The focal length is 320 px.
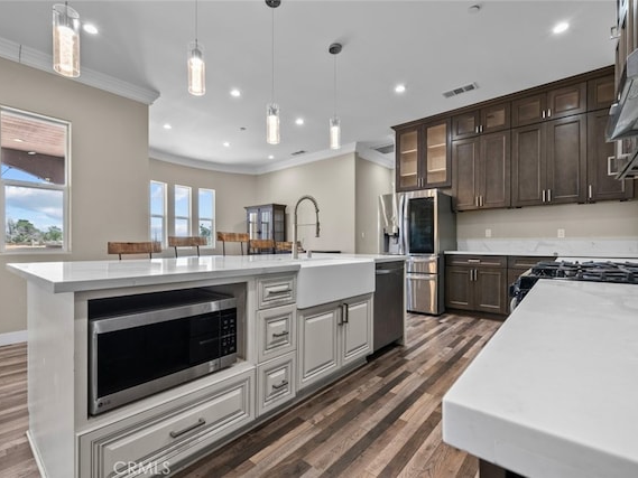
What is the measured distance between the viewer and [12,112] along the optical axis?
3257 mm

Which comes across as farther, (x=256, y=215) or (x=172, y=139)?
(x=256, y=215)

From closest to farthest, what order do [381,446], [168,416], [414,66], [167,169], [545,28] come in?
[168,416] < [381,446] < [545,28] < [414,66] < [167,169]

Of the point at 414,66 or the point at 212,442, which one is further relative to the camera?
the point at 414,66

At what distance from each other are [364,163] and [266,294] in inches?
220

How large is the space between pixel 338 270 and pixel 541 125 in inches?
143

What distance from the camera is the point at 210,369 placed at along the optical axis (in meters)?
1.50

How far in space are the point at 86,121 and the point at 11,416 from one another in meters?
3.18

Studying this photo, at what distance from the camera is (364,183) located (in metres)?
6.79

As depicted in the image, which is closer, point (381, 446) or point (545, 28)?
point (381, 446)

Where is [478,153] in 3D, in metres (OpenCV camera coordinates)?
(2.23, -1.19, 4.45)

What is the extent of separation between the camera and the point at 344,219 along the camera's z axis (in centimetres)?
660

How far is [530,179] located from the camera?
406 cm

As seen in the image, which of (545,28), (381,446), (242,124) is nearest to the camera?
(381,446)

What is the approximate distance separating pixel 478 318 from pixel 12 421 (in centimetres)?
464

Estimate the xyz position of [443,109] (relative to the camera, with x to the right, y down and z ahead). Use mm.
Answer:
(1826, -1912, 4661)

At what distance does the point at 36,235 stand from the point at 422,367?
4.17 m

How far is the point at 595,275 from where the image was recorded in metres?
1.32

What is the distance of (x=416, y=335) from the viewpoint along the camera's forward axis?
3518 mm

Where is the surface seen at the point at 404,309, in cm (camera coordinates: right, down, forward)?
(84, 70, 314)

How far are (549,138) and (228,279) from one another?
433cm

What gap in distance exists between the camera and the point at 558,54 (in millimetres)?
3345

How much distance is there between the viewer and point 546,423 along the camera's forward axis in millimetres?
279
